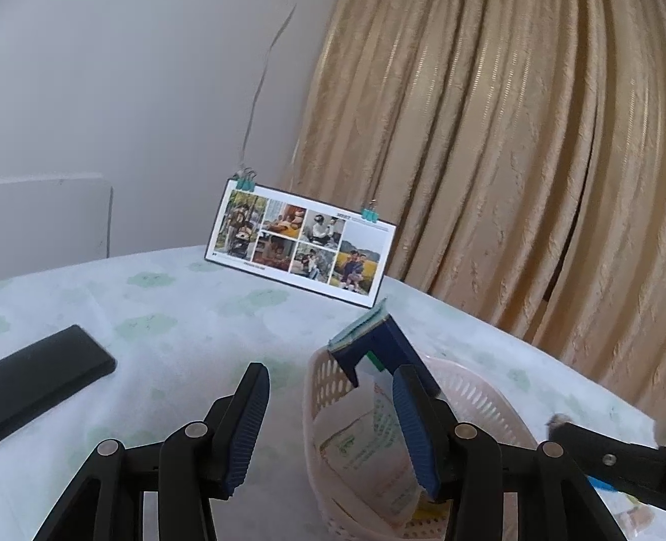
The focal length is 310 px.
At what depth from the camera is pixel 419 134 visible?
905 millimetres

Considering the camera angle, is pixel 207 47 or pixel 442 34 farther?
pixel 442 34

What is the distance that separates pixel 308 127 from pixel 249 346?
1061 millimetres

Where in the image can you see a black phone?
(26, 392)

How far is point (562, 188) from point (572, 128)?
20.2cm

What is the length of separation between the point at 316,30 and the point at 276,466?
1.388 m

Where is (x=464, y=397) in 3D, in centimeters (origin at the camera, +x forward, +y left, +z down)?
(23.5, -11.5, 10.9)

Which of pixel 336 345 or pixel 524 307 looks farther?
pixel 524 307

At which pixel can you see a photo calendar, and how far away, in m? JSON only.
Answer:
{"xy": [303, 251], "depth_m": 0.493}

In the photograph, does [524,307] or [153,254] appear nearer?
[153,254]

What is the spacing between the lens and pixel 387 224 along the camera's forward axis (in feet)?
1.628

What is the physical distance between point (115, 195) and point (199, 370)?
0.738 meters

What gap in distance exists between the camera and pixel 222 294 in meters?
0.395

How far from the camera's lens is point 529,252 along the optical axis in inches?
30.69

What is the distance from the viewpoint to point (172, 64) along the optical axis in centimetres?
66.4

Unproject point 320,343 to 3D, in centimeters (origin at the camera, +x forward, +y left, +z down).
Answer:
(36.0, 1.5, 8.6)

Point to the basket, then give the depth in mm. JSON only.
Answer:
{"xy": [484, 402], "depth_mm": 222}

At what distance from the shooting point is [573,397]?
0.379 metres

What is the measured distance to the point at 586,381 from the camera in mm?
393

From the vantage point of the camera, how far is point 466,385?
238 mm
